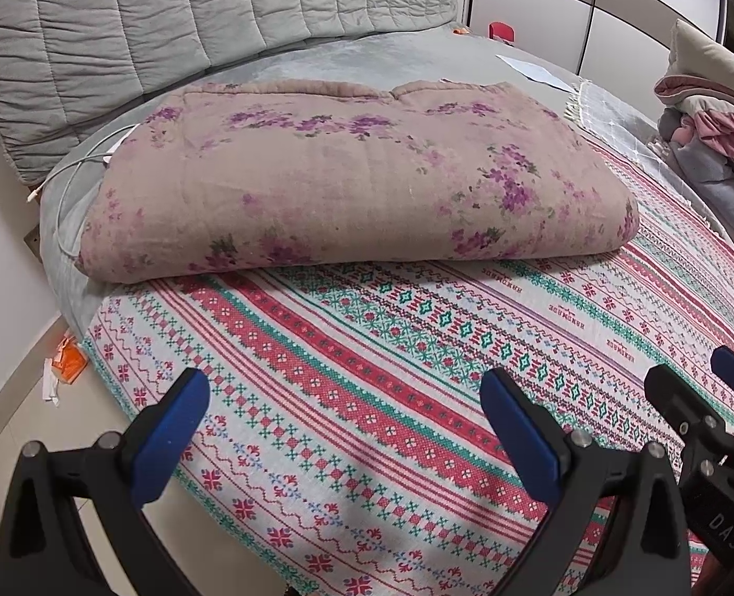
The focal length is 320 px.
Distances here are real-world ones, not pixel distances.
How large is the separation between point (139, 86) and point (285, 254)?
446 mm

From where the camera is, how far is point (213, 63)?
408 mm

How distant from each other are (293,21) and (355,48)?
19.2 centimetres

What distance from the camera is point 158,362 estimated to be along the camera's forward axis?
199 millimetres

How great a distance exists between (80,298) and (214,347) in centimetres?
17.8

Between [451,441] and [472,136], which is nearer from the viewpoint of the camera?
[451,441]

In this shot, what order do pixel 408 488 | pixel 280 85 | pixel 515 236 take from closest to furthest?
1. pixel 408 488
2. pixel 515 236
3. pixel 280 85

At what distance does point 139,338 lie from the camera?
0.677 ft

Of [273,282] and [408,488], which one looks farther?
[273,282]

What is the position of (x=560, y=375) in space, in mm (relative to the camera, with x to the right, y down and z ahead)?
(151, 61, 212)

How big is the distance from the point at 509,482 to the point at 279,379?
0.170m

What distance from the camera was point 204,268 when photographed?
21.2 cm

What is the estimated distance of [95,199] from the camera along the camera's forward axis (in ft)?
0.636

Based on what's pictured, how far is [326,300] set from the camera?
23.8 cm

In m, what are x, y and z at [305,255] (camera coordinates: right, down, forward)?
(-0.041, -0.029, 0.212)

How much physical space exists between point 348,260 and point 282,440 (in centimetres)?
13.0

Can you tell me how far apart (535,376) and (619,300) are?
0.148 metres

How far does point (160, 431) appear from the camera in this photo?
0.236 ft

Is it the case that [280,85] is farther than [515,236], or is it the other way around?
[280,85]

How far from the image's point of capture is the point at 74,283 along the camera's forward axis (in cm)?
23.0

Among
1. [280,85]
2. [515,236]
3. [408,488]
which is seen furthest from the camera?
[280,85]

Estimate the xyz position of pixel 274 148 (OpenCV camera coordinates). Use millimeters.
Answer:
(-67, -111, 212)

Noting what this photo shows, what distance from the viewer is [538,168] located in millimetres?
236
